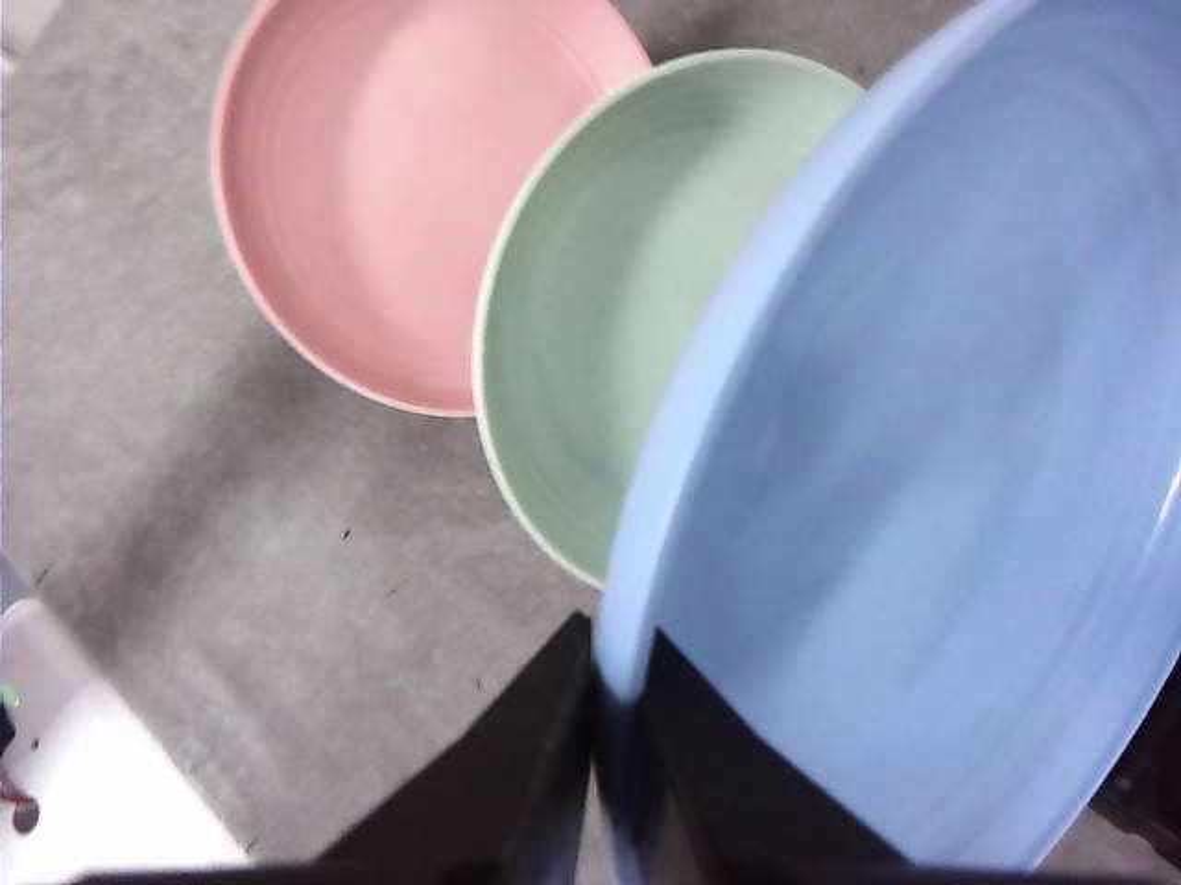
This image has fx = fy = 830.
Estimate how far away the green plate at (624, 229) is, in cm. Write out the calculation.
True span ≈ 15.8 cm
Opposite edges: (504, 495), (740, 50)
Apparent span = √((740 - 504)² + (495 - 50)²) = 504 px
Depth = focal length · true span / apparent span = 830 · 15.8 / 504 = 26.0 cm
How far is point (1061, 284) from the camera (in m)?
0.178
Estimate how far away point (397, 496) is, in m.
0.434
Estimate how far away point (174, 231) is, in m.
0.532
